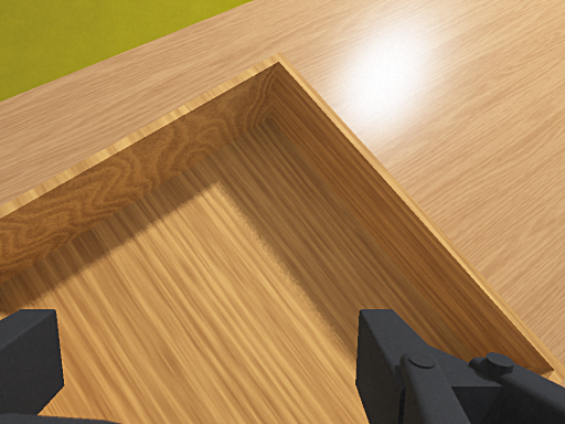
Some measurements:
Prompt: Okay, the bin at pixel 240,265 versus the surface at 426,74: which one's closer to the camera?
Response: the bin at pixel 240,265

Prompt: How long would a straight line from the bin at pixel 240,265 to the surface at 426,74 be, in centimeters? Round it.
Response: 26 centimeters

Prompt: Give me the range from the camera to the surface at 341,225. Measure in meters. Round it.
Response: 0.27 meters

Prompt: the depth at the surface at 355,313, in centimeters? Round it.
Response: 25 centimeters

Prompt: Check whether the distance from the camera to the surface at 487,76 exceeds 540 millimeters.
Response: no

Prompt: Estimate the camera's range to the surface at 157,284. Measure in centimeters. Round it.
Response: 24 centimeters

